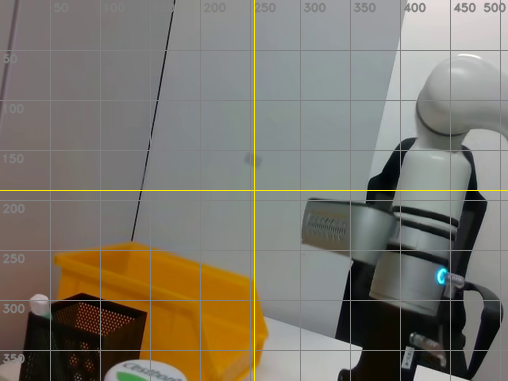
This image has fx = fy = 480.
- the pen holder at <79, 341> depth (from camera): 37.3 centimetres
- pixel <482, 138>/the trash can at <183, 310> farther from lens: pixel <482, 138>
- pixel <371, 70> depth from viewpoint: 80.3 centimetres
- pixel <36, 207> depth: 58.1 centimetres
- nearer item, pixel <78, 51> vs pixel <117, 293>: pixel <117, 293>
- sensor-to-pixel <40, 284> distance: 62.1 centimetres
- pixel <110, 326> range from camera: 44.3 centimetres
